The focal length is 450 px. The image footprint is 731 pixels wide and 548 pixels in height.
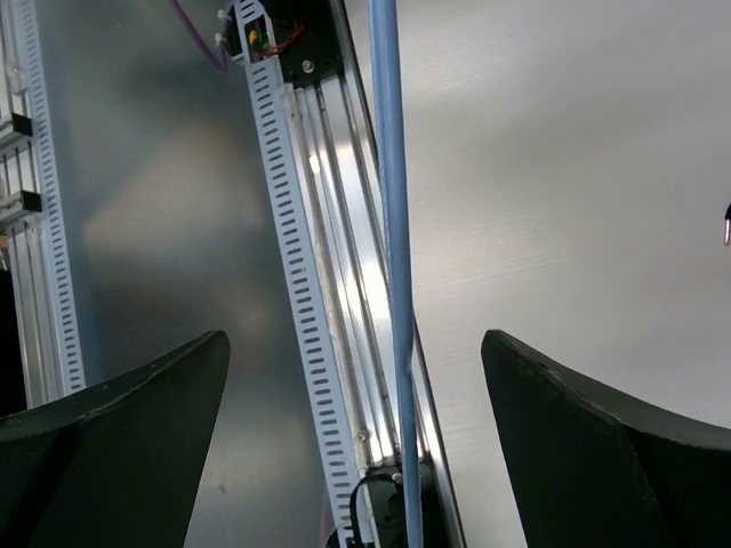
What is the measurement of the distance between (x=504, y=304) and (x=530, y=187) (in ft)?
0.35

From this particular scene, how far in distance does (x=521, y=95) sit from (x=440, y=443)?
0.34 m

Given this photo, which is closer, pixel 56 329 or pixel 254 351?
pixel 254 351

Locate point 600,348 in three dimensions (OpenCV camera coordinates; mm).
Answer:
(200, 60, 379)

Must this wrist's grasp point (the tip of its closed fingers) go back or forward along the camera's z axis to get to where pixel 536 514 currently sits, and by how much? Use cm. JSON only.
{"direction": "back", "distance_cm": 4.4}

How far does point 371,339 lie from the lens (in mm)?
455

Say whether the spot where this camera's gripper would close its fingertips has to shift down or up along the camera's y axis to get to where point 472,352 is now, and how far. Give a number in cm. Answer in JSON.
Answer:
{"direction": "down", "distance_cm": 4.9}

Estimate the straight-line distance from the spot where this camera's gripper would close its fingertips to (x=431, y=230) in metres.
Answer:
0.30

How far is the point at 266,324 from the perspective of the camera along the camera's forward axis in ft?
1.64

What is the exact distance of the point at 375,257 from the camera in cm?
45.5

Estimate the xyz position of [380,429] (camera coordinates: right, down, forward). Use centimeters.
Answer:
(1.5, 15.1, 44.5)

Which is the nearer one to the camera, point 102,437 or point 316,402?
point 102,437

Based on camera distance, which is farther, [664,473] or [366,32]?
[366,32]

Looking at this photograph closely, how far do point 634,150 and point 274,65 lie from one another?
0.38 m

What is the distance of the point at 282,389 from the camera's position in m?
0.49

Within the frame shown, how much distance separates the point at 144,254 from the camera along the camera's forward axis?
22.60 inches

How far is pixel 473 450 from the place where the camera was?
1.357 ft

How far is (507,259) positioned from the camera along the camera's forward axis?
410mm

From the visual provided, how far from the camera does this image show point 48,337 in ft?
2.06

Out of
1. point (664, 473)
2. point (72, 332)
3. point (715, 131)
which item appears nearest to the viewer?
point (664, 473)

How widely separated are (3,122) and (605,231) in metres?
0.80

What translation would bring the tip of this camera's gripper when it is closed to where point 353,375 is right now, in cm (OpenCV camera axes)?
(-0.9, 7.9, 31.0)

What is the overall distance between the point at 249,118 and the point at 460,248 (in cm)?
29.3

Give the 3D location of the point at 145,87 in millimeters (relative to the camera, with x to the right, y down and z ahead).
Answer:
(-291, -252, 586)

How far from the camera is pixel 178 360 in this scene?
11.1 cm

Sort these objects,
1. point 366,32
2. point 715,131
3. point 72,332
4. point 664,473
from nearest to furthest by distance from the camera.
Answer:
point 664,473, point 715,131, point 366,32, point 72,332

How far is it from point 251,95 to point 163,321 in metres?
0.29
